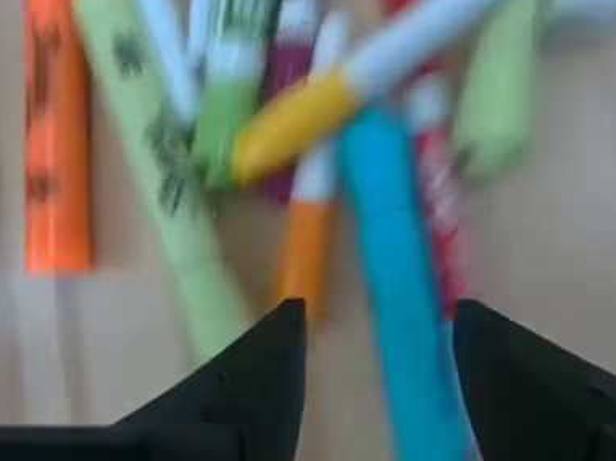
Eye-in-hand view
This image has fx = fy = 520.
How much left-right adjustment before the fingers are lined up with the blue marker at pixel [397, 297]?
0.6 centimetres to the right
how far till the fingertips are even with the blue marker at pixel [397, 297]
2.0 centimetres
